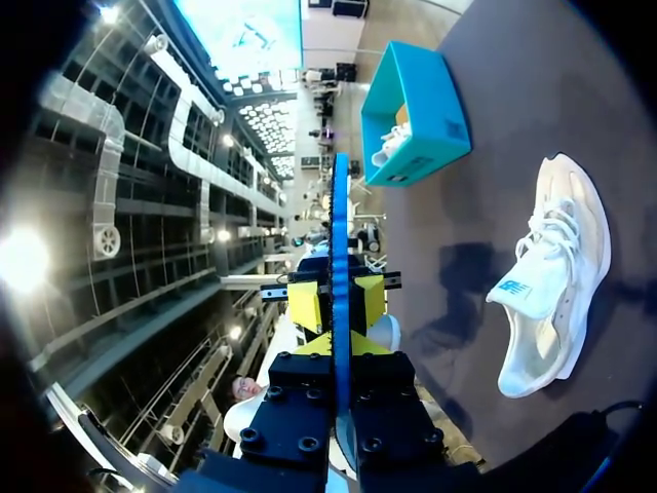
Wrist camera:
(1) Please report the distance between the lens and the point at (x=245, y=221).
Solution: About 22.4 feet.
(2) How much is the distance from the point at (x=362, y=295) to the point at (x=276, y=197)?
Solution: About 23.9 feet.
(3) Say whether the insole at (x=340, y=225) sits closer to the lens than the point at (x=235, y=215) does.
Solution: Yes.
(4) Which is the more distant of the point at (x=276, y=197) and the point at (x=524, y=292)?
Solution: The point at (x=276, y=197).
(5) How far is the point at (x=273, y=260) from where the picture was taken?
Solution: About 22.8 feet.
